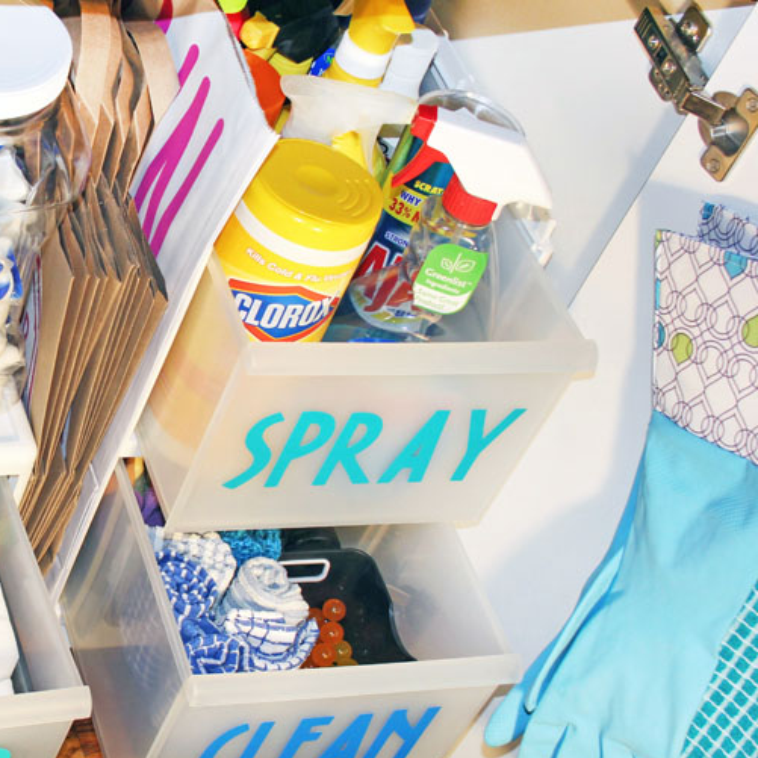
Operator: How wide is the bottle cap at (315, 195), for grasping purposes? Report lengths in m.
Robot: 0.09
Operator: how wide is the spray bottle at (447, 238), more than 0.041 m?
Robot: yes
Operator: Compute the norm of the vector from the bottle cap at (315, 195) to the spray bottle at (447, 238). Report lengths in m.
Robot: 0.13
